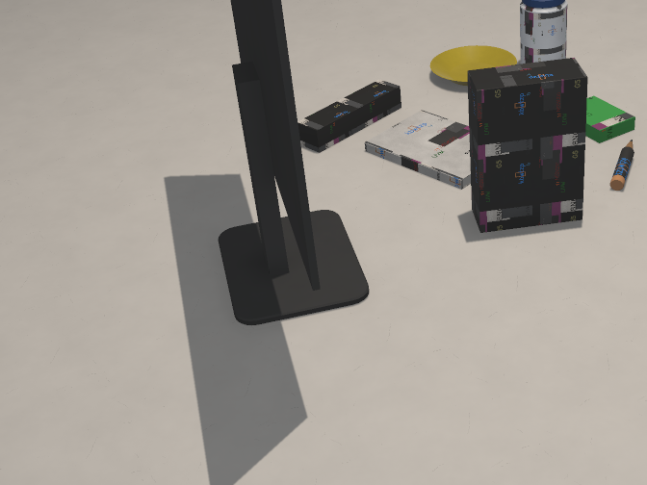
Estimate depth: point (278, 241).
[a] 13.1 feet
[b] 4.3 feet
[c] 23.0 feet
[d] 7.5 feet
[b]
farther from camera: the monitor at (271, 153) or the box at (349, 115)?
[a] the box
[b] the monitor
[a]
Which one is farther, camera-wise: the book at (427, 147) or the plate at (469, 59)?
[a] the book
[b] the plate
[b]
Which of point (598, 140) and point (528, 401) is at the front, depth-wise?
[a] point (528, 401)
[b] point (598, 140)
[a]
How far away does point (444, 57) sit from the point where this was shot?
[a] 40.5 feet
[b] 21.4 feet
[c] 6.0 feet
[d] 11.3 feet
[c]
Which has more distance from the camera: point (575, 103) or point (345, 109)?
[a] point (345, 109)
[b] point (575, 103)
[a]
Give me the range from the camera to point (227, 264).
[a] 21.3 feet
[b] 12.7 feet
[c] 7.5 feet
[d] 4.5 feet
[d]
